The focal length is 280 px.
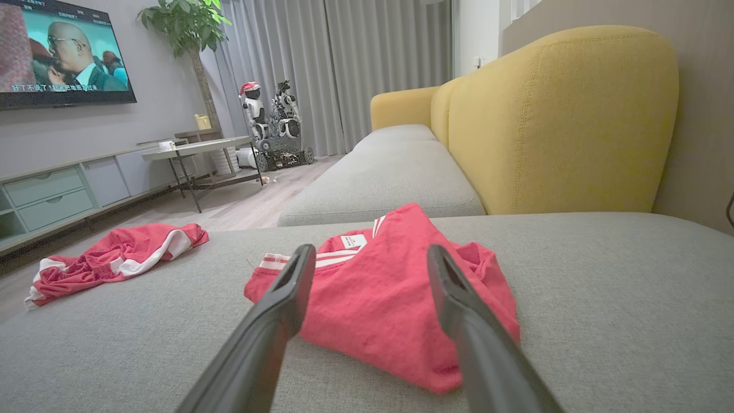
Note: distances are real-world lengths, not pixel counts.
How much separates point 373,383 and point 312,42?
4104 mm

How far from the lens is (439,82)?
3454 mm

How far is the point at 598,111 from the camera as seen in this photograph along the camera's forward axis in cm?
50.9

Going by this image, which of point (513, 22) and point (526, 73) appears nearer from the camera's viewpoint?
point (526, 73)

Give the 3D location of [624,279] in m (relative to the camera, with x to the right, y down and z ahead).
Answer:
(0.274, 0.053, 0.293)

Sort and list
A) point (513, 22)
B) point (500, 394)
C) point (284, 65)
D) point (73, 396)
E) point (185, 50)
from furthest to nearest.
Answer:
point (284, 65)
point (185, 50)
point (513, 22)
point (73, 396)
point (500, 394)

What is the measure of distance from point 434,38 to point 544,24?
2646 mm

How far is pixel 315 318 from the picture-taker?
233mm

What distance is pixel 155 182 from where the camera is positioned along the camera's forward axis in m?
2.342

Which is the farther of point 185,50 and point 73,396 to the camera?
point 185,50

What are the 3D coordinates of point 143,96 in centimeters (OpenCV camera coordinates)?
(-213.2, -127.0, 261.8)

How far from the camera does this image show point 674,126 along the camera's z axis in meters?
0.511

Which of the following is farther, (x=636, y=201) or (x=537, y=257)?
(x=636, y=201)

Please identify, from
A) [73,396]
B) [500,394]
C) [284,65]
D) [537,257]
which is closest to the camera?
[500,394]

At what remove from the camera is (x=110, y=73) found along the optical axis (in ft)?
7.387

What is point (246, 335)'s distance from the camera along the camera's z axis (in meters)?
0.071

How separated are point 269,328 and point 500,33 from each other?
205.6cm

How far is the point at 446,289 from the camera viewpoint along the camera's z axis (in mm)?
83

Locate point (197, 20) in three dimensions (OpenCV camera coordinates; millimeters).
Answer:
(-1748, -2157, 2817)

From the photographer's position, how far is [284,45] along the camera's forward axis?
3.506 m

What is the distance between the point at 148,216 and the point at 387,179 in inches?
86.71

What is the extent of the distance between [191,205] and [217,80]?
227.1 centimetres

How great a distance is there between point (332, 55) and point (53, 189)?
3044 millimetres
